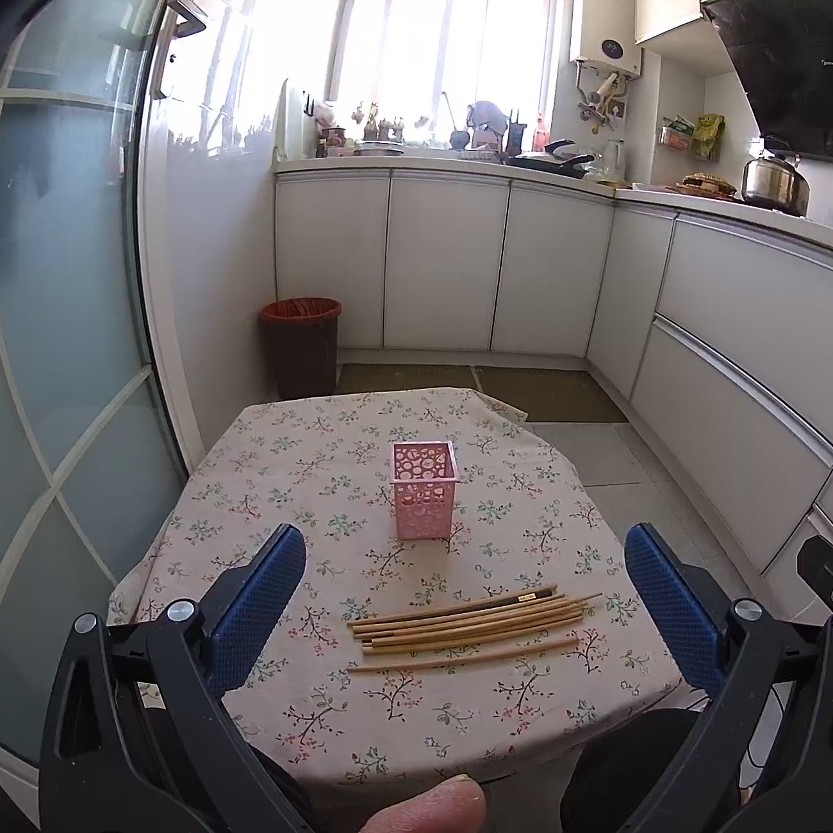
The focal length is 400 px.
[request] Please check if the pink lattice holder's width goes beyond 4 centimetres.
[reply] Yep
[request] Before I go further, how long is the pink lattice holder? I need it in cm.
[reply] Roughly 11.9 centimetres
[request] How far from the pink lattice holder at x=422, y=466 is the brown waste bin at x=298, y=328? I need it in cm.
[reply] Roughly 77.6 centimetres
